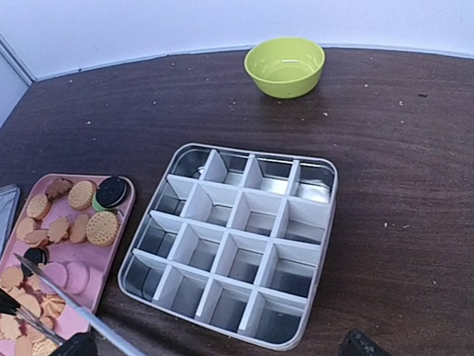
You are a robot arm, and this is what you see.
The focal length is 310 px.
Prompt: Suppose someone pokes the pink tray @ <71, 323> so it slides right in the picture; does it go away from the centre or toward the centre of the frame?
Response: toward the centre

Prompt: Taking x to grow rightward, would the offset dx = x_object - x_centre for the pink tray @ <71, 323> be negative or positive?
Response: negative

